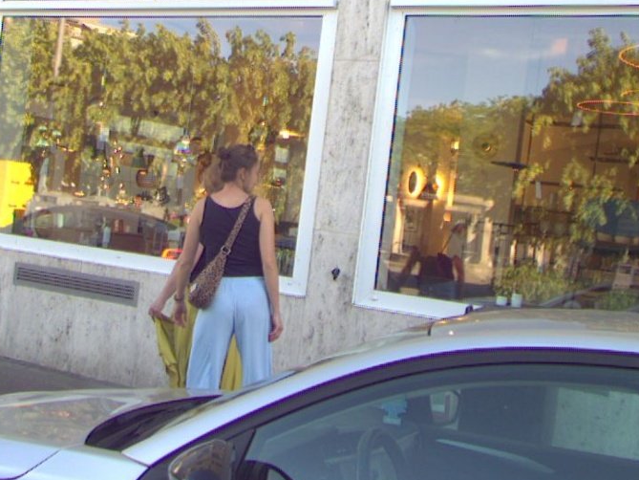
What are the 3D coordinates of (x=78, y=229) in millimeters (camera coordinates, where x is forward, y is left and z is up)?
(9320, 2447, 95)

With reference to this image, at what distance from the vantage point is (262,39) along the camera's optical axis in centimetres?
1249

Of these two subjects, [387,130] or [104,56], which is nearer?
[387,130]

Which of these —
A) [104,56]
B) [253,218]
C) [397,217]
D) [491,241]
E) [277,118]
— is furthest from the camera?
[104,56]

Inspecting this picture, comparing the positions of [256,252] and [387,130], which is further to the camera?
[387,130]

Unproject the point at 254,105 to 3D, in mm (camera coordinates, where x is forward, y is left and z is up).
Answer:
(12428, 885, 1704)

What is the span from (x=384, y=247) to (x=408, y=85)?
3.85ft

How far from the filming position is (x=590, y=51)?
993 cm

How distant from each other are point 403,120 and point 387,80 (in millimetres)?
403

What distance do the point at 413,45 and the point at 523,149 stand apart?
527cm

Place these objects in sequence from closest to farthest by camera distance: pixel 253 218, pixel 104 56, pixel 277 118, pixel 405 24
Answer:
pixel 253 218, pixel 405 24, pixel 277 118, pixel 104 56

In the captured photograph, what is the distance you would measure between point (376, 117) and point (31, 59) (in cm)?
365

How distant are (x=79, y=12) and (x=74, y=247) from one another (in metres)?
1.85

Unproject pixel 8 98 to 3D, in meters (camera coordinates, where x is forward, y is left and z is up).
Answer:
(8.11, 2.79, 1.22)

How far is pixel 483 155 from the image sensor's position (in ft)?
38.4

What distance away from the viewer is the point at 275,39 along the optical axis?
12.8 metres

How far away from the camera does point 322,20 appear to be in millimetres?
6569

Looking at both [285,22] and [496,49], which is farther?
[496,49]

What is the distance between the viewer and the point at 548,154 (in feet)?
64.9

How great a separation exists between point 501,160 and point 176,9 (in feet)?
18.4

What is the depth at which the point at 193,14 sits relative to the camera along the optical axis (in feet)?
23.3

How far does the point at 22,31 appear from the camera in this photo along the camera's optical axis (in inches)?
322

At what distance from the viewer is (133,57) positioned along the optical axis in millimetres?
16406
